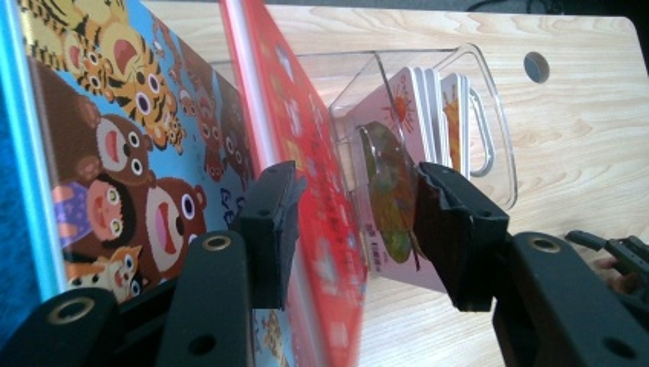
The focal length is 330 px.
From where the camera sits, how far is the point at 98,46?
109 mm

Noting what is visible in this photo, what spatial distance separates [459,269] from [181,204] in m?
0.111

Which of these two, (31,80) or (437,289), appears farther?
(437,289)

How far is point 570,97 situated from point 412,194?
41.2cm

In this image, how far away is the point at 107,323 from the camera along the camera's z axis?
5.5 cm

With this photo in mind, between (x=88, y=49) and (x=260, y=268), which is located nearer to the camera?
(x=260, y=268)

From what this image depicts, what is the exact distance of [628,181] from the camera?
516mm

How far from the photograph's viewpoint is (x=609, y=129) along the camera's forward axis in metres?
0.520

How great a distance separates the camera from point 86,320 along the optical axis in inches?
2.12

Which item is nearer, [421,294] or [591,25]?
[421,294]

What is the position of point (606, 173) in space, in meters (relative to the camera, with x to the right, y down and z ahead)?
(0.432, -0.015, 0.504)

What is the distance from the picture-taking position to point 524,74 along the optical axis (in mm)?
481

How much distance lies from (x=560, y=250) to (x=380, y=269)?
0.285 meters

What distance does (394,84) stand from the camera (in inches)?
10.76

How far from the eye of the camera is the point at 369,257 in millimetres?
362

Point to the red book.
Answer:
(309, 193)

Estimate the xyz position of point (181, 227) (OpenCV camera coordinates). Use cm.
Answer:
(-5.9, 1.8, 13.6)

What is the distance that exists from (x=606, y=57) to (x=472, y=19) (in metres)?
0.267
